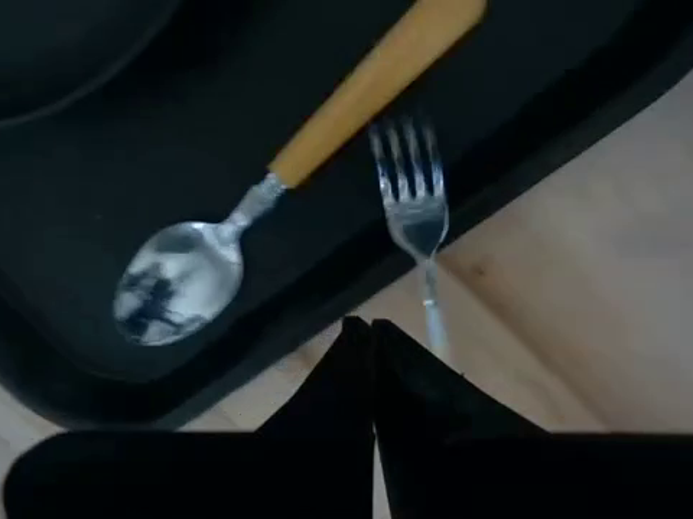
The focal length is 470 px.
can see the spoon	Y
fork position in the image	(x=409, y=165)
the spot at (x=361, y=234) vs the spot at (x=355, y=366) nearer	the spot at (x=355, y=366)
